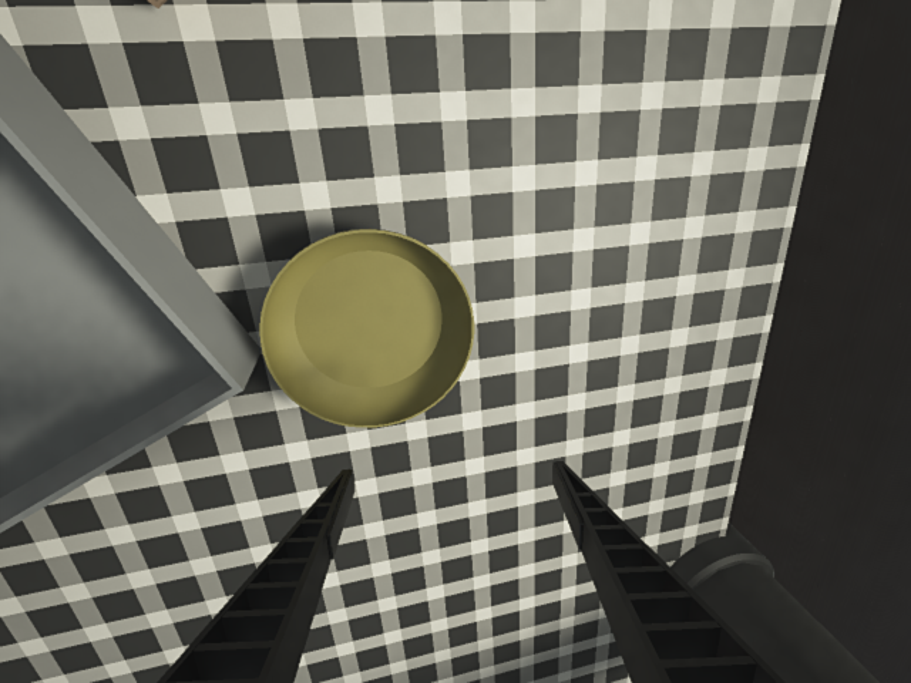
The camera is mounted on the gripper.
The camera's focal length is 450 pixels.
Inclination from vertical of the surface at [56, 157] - 0 degrees
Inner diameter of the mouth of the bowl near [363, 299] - 9 centimeters
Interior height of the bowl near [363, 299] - 2 centimeters
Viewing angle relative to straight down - 25 degrees
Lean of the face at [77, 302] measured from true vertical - 90 degrees
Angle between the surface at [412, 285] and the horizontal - 0 degrees
